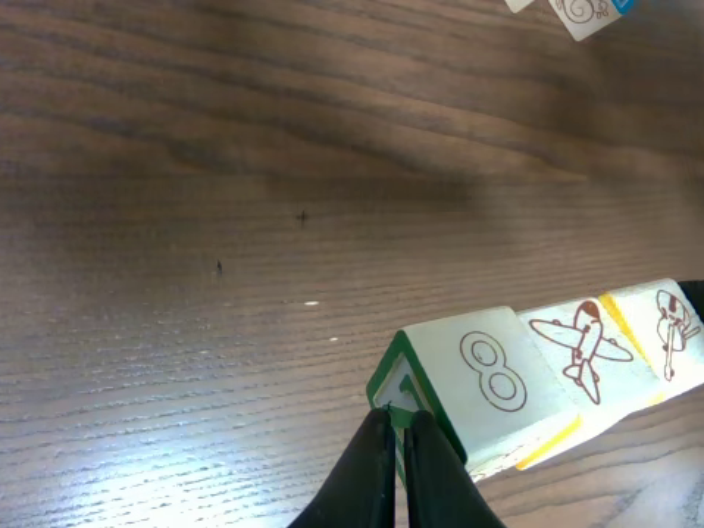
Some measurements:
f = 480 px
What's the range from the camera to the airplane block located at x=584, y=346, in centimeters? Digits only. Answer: 11
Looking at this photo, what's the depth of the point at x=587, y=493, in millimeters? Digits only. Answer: 248
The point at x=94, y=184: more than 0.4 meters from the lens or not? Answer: No
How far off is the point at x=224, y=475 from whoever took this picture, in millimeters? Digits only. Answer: 186
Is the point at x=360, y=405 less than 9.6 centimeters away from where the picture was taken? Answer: No
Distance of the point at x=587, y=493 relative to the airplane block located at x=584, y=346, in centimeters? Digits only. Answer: 19
